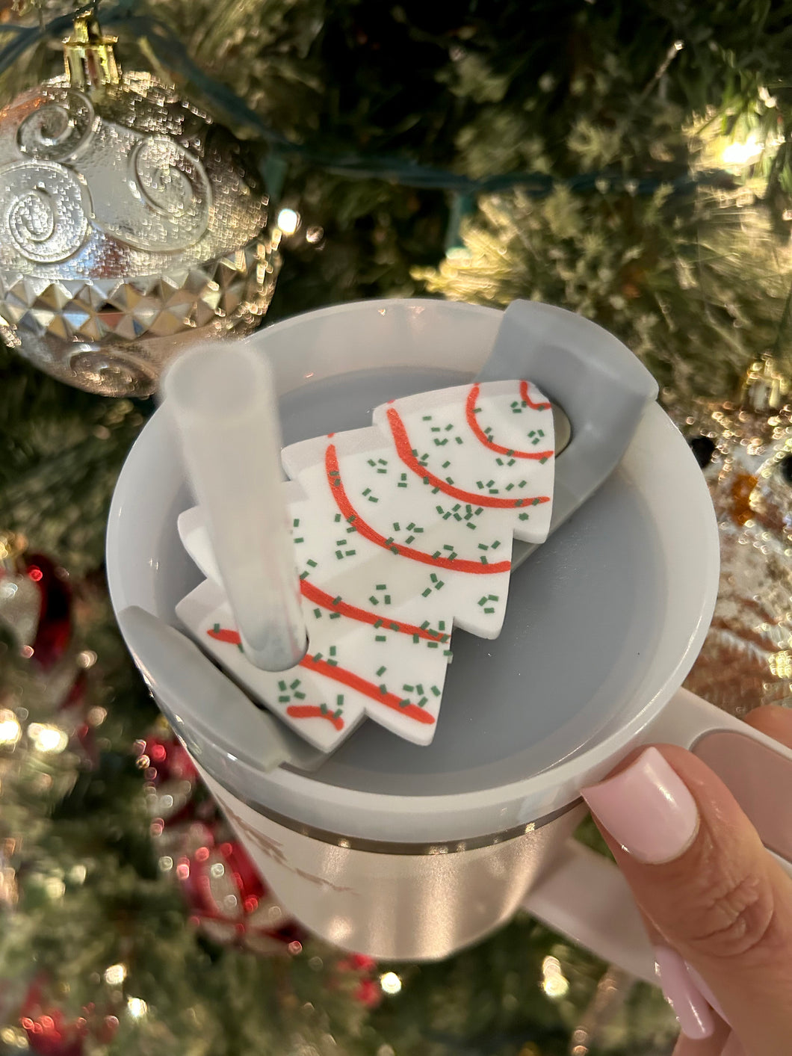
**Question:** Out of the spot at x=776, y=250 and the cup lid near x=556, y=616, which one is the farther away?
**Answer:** the spot at x=776, y=250

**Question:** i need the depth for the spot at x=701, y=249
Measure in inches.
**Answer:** 10.1 in

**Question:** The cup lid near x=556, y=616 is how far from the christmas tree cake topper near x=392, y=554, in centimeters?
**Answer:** 3.1 cm

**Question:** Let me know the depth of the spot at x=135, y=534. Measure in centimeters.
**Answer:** 19.2 cm

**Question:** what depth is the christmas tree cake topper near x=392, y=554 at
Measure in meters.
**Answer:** 0.187 m

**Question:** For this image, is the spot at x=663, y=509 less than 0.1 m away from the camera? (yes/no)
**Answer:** no

